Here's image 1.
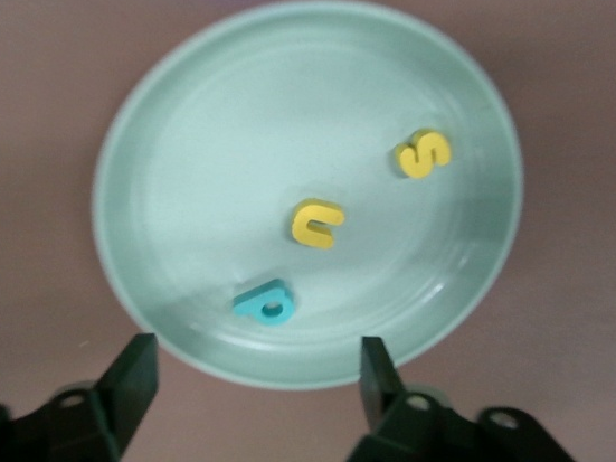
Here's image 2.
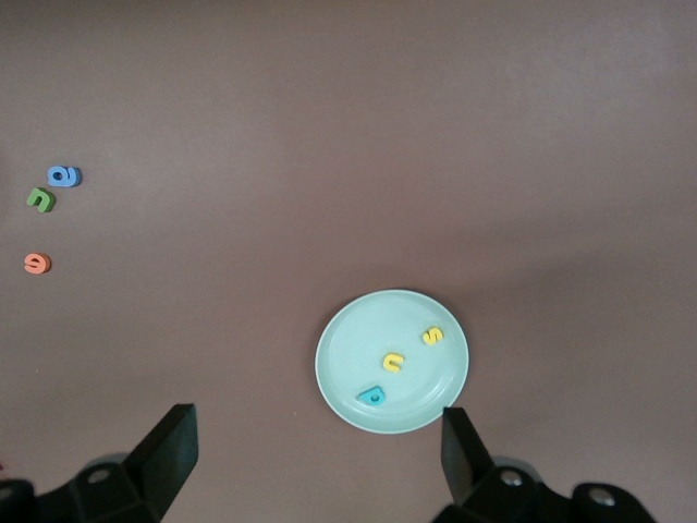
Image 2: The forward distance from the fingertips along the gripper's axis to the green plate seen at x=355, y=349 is 38.2 centimetres.
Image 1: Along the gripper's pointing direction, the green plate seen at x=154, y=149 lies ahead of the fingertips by 4.2 centimetres.
